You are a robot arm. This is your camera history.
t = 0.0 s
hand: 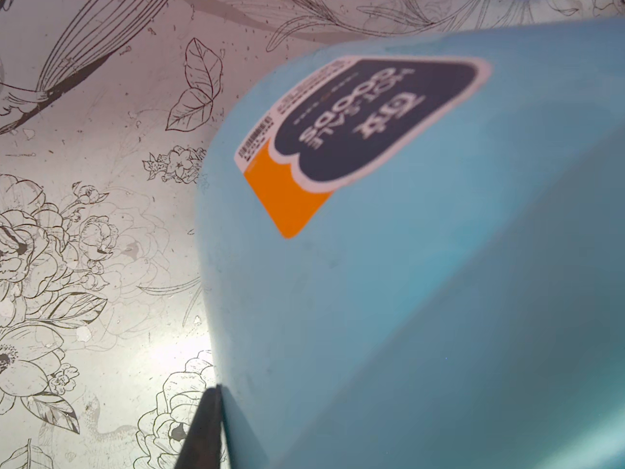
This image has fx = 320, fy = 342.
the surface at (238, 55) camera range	24 centimeters
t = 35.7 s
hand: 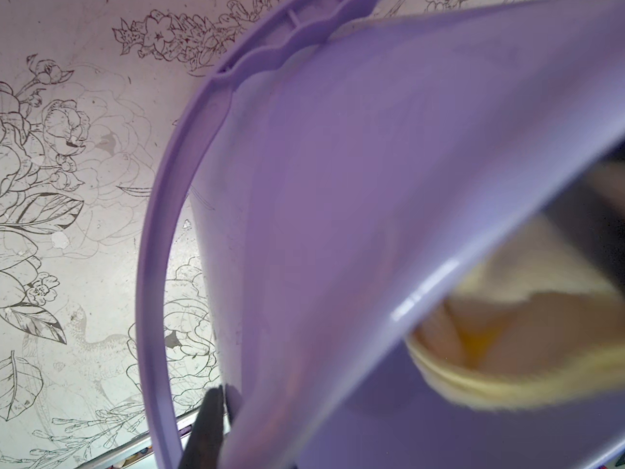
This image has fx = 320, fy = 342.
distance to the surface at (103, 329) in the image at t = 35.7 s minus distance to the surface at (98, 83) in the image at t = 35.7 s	5 centimeters
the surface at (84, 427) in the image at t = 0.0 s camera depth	23 centimeters
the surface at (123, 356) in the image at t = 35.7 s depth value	24 centimeters
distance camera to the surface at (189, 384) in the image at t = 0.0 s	26 centimeters
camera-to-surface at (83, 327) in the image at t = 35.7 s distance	22 centimeters
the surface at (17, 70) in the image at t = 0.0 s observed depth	18 centimeters
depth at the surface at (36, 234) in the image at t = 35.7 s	19 centimeters
